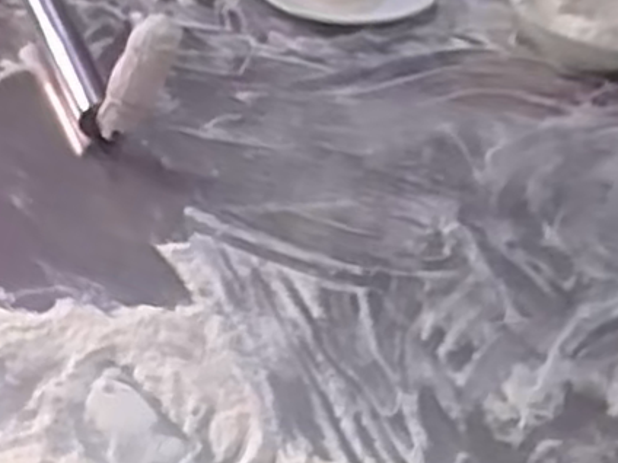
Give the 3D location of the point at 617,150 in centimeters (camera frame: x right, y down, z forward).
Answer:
(25.9, -6.8, 90.8)

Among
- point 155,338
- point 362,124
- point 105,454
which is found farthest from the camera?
point 362,124

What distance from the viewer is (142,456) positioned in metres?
0.60

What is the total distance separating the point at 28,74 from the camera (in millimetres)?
857

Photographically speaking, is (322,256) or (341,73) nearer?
(322,256)

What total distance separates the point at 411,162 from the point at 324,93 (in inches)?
4.31

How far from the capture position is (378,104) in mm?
900

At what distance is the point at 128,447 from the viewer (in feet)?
1.99

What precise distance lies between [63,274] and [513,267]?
333 mm

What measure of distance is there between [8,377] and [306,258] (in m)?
0.24

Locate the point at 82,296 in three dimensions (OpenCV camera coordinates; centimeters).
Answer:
(-15.4, 4.4, 68.5)

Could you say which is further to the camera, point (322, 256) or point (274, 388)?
point (322, 256)

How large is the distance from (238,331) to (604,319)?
0.857 feet

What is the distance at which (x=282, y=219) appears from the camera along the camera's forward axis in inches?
30.63

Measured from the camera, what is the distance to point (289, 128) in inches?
33.97

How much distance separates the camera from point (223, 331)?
27.14 inches

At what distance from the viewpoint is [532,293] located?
0.77 metres

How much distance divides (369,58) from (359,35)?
0.03 meters

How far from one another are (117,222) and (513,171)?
1.096 ft

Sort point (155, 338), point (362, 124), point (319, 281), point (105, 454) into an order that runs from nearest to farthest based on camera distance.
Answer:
point (105, 454) → point (155, 338) → point (319, 281) → point (362, 124)

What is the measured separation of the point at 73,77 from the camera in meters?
0.85

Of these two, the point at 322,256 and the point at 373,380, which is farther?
the point at 322,256

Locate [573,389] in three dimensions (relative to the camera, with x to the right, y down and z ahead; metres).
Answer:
(0.174, 0.105, 0.697)
